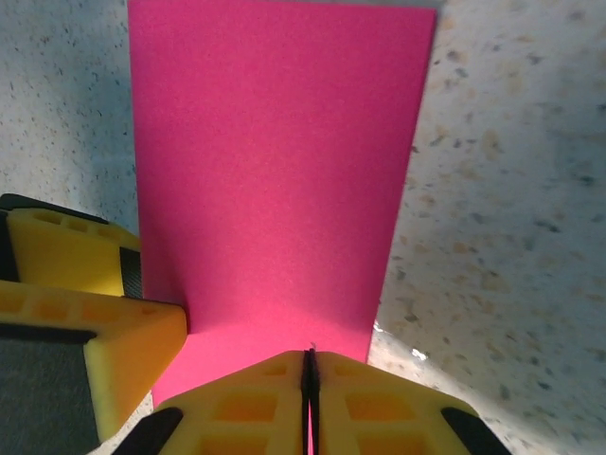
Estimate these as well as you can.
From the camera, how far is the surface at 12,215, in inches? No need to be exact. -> 5 inches
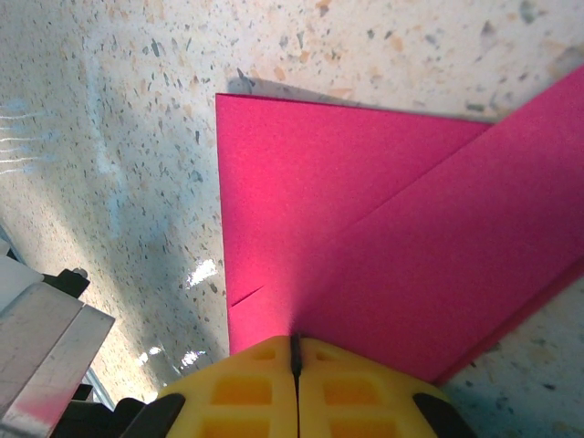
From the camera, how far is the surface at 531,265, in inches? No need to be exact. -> 2 inches
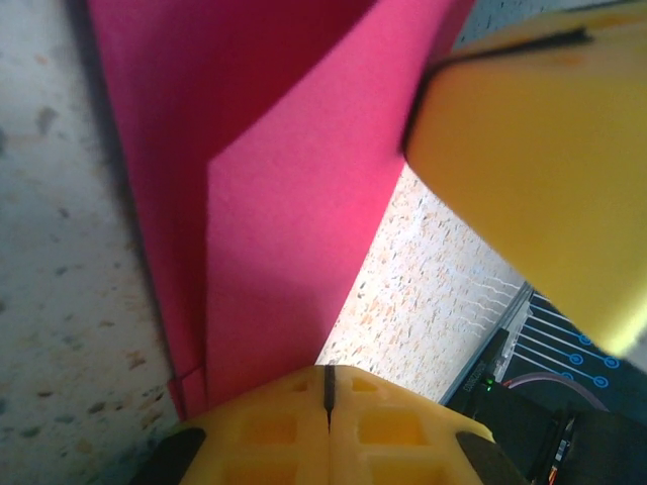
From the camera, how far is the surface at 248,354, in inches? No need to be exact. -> 3 inches
